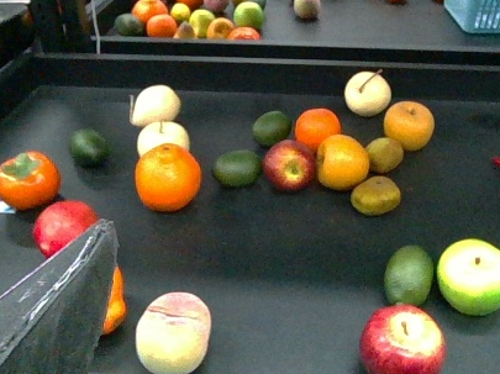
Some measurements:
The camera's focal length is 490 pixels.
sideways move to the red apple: right by 12 cm
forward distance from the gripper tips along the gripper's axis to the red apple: 23 cm
